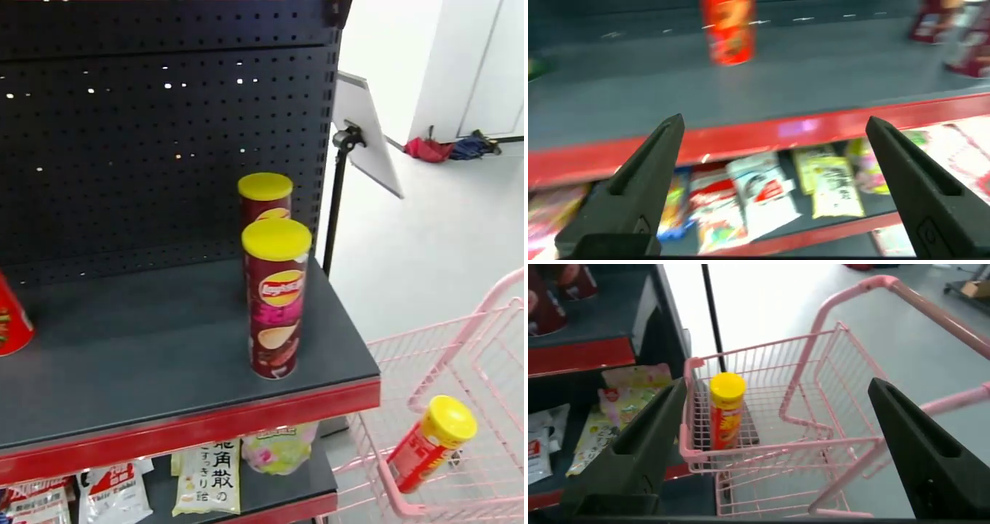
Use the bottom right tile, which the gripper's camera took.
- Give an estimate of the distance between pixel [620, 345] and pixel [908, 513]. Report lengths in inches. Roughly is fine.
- 50in
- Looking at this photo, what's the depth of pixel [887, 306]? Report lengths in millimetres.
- 2385mm
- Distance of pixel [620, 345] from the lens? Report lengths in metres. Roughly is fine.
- 0.37m
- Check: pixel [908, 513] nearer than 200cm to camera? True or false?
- true
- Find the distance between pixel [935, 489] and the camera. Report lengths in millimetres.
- 76mm
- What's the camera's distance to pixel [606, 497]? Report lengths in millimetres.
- 64mm
